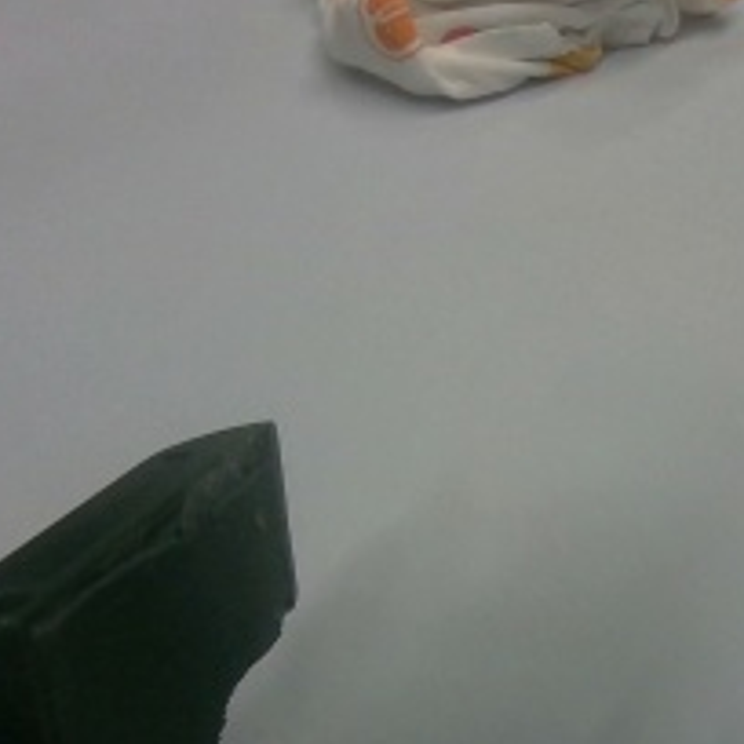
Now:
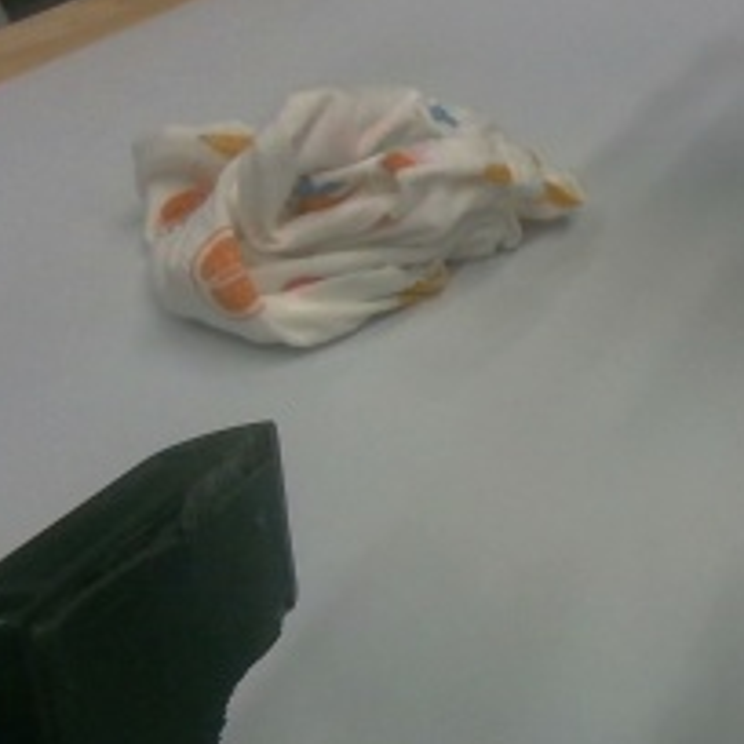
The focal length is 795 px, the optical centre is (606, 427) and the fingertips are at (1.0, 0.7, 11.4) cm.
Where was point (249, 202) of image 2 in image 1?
out of view
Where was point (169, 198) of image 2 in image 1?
out of view
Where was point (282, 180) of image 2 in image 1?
out of view
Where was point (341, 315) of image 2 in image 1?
[495, 71]
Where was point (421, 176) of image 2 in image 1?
out of view
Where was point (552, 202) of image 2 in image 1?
out of view
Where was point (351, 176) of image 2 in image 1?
out of view
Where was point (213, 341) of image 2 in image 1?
[369, 90]
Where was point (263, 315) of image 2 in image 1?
[422, 56]
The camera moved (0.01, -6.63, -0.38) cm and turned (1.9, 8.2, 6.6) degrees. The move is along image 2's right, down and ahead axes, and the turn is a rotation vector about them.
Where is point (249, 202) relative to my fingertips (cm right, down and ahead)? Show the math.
Same point in image 1: out of view, so can't triangulate
Depth ≈ 24.9 cm
Right of the camera = (x − centre x) × depth / focal length = (249 − 606) × 24.9 / 795 = -11.2 cm
Down from the camera = (y − centre y) × depth / focal length = (202 − 427) × 24.9 / 795 = -7.0 cm
Offset = (right, down, depth) − fingertips = (-11.2, -7.0, 24.9) − (1.0, 0.7, 11.4) = (-12.2, -7.7, 13.5) cm
If I closed now, would that point be between the fingertips? no
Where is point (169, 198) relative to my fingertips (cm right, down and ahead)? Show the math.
Same point in image 1: out of view, so can't triangulate
Depth ≈ 29.5 cm
Right of the camera ≈ -16.4 cm
Down from the camera ≈ -8.6 cm
Offset = (right, down, depth) − fingertips = (-16.4, -8.6, 29.5) − (1.0, 0.7, 11.4) = (-17.4, -9.3, 18.1) cm
If I closed now, would that point be between the fingertips? no
